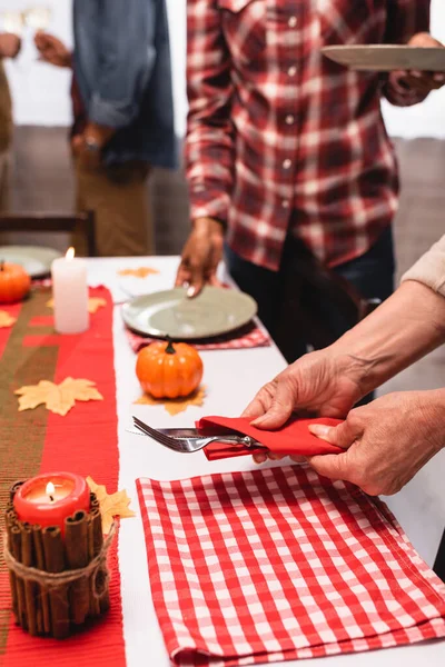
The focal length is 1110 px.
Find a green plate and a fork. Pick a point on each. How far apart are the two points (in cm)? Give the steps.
Green plate: at (189, 312), depth ≈ 214.6 cm
Fork: at (193, 441), depth ≈ 156.5 cm
Difference in the image plane ≈ 19.5 cm
Depth difference = 214.6 - 156.5 = 58.1 cm
Straight-line distance = sqrt(difference in the image plane^2 + depth difference^2) = sqrt(19.5^2 + 58.1^2) = 61.3 cm
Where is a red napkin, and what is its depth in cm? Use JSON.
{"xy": [269, 439], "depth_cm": 154.9}
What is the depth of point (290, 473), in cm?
157.2
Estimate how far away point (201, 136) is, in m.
2.453
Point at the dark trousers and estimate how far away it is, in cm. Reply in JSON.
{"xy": [310, 295], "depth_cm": 242.0}
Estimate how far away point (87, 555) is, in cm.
129.8
